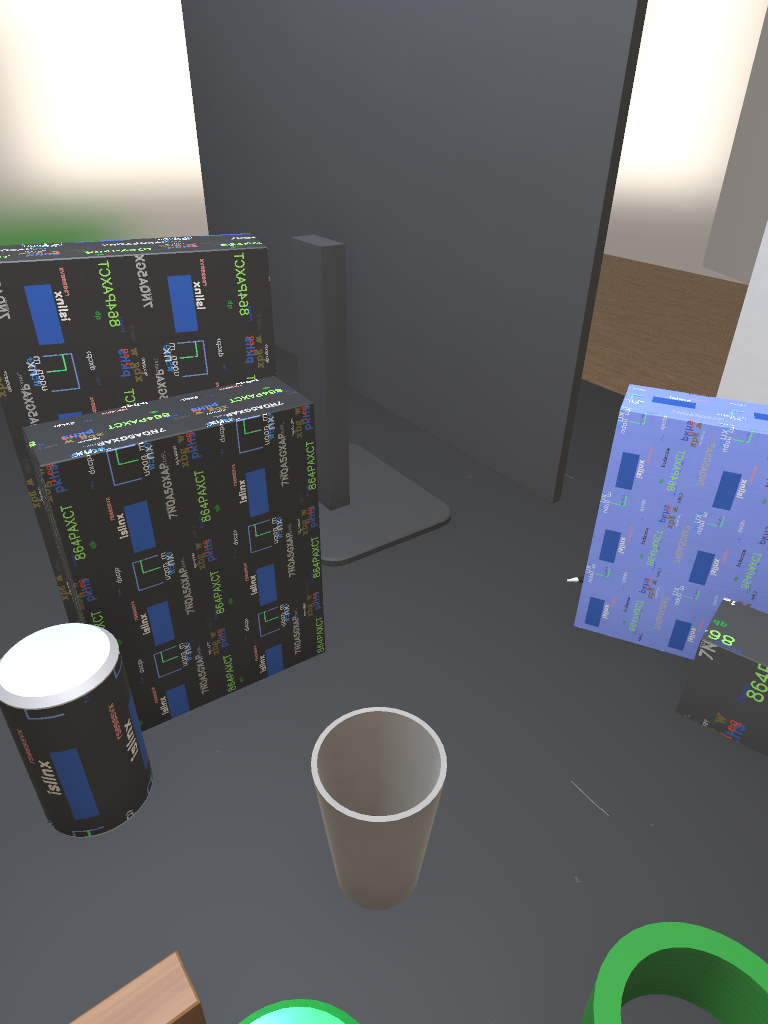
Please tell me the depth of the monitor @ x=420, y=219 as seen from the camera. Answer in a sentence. It's 50.1 cm away.
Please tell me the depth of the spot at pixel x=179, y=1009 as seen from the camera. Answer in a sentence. It's 31.3 cm away.
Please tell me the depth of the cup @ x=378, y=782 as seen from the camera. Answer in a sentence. It's 39.7 cm away.
